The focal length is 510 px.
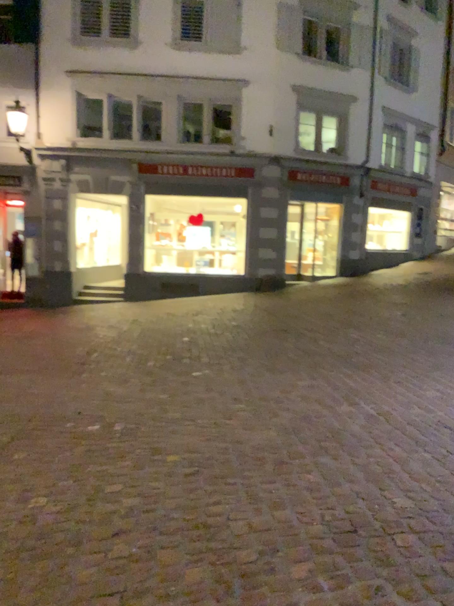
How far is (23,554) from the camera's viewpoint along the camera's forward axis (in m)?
2.18

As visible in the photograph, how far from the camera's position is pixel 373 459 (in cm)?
280

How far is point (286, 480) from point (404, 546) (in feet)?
2.46

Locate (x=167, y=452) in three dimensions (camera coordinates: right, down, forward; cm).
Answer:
(-36, 97, 315)

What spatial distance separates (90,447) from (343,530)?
183cm

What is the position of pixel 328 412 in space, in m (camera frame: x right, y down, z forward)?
(0.74, 0.83, 3.63)

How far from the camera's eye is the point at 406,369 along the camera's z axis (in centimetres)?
451

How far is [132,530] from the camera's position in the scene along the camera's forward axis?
2281mm

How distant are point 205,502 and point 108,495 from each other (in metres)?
0.54

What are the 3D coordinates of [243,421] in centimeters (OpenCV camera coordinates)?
(12, 89, 359)

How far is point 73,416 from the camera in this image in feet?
13.1

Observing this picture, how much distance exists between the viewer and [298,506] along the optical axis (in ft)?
7.72

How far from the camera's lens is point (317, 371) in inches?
185

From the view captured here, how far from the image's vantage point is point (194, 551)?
208 cm

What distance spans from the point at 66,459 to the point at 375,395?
2292mm

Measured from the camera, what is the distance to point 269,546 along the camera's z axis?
2059 mm
